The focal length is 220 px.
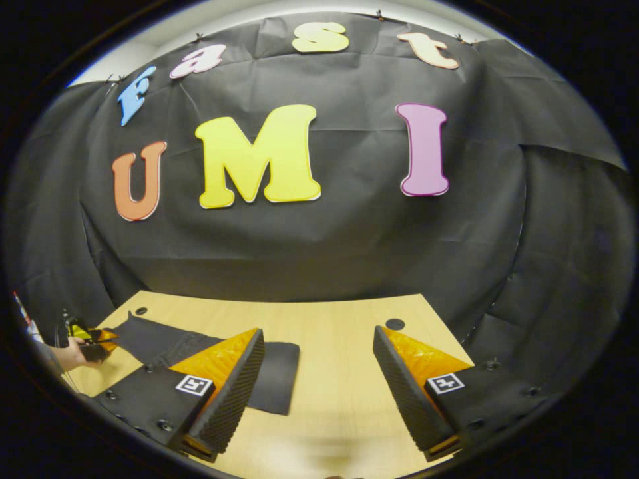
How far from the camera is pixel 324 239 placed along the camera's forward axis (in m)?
0.570

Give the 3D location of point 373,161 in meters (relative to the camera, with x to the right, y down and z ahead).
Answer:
(0.136, -0.223, 0.501)

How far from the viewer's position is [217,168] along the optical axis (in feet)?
1.883

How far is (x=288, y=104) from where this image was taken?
1.666ft

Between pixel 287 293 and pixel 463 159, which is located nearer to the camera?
pixel 463 159

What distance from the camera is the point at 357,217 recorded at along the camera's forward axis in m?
0.542

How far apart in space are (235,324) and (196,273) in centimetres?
27.6

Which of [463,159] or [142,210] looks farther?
[142,210]

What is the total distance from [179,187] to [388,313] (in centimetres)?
79.1

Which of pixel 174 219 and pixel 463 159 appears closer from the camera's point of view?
pixel 463 159

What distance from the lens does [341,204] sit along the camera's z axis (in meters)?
0.540

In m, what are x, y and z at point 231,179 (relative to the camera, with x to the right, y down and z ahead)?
(-0.255, -0.201, 0.577)

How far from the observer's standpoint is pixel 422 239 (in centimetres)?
54.3

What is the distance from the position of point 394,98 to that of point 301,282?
675 mm

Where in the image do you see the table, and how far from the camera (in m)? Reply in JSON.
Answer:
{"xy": [330, 346], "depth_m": 0.433}

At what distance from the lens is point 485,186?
0.472 m

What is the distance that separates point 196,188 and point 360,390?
29.53 inches

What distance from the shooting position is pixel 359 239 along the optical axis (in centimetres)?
56.2
